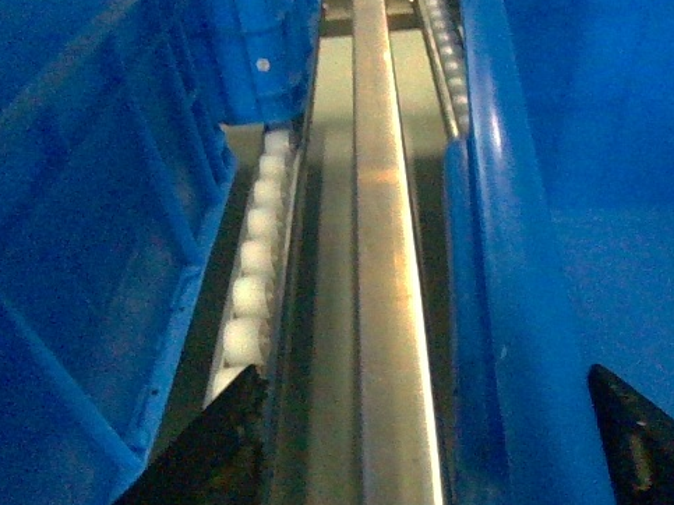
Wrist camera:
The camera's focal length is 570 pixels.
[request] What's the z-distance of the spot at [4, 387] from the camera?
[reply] It's about 7.6 inches away.
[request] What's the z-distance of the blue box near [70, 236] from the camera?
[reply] It's about 9.4 inches away.
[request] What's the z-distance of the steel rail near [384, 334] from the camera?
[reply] It's about 12.0 inches away.
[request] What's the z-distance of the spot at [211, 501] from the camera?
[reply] It's about 2.9 inches away.
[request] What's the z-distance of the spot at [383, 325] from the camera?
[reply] It's about 12.1 inches away.
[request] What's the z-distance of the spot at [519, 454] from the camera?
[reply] It's about 3.4 inches away.
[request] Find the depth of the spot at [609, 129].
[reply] Close to 11.4 inches.
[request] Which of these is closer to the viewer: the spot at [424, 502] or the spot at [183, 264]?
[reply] The nearer one is the spot at [424, 502].
